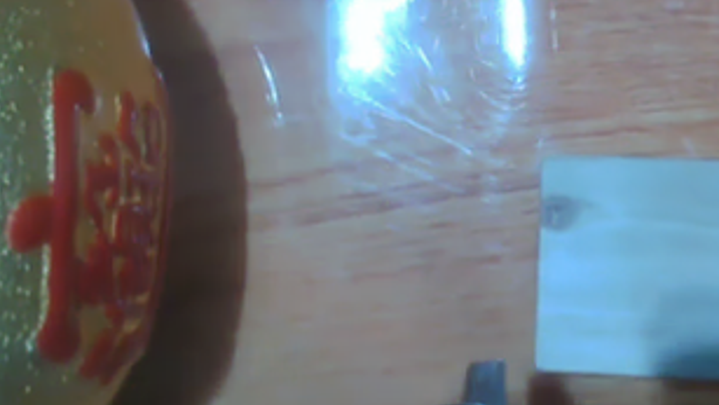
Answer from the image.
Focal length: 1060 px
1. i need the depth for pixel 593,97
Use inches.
Roughly 11.1 in.
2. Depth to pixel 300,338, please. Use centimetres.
Roughly 29.8 cm.
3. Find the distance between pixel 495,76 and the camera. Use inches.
Roughly 11.3 in.
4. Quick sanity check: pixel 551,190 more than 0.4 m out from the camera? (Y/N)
N.
